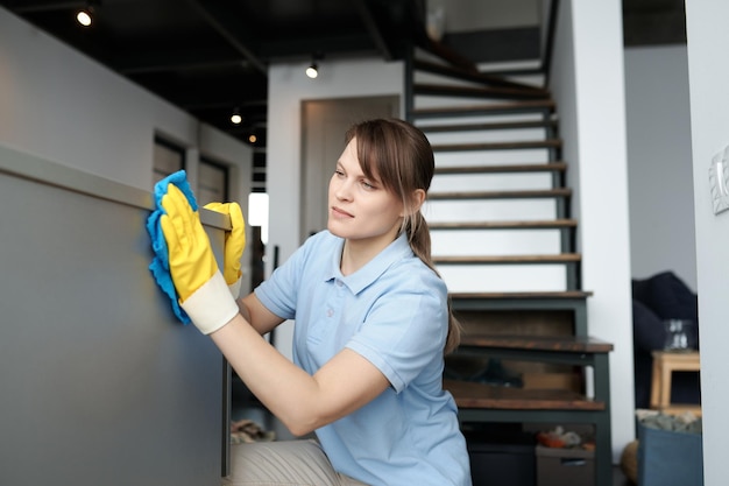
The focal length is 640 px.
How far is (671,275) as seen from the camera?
4051 millimetres

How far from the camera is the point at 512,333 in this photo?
3.40 metres

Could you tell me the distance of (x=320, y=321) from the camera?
122 centimetres

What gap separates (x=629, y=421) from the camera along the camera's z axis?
9.23ft

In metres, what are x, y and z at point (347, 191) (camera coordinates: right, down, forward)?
(-0.03, -0.09, 1.15)

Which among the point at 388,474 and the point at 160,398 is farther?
the point at 388,474

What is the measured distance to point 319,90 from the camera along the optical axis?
17.0ft

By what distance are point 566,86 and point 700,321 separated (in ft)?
9.54

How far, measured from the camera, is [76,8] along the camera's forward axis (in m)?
4.49

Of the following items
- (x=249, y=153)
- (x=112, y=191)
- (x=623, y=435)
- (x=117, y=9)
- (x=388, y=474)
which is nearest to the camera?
(x=112, y=191)

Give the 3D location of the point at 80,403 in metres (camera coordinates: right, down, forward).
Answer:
(-0.30, 0.17, 0.68)

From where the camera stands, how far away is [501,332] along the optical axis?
341 cm

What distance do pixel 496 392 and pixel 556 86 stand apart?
268 cm

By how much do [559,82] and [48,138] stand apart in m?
3.47

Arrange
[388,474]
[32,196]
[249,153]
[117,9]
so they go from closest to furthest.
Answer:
1. [32,196]
2. [388,474]
3. [117,9]
4. [249,153]

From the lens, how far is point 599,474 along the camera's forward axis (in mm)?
2070

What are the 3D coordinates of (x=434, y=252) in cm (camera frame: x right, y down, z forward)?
(44, 6, 395)

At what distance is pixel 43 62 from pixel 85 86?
1.44 feet

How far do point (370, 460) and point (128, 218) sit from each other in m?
0.64

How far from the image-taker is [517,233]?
12.4ft

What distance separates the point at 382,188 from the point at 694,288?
5.45 metres

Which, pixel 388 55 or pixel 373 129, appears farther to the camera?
pixel 388 55

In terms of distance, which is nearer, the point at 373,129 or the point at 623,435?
the point at 373,129
